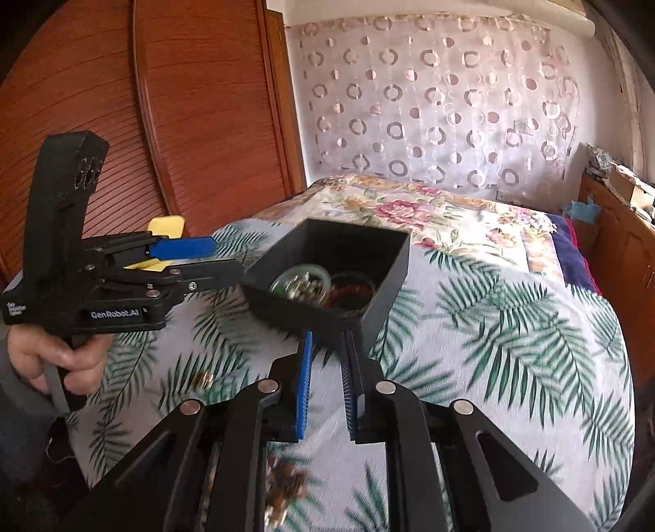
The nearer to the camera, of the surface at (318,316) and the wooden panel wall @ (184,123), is the surface at (318,316).
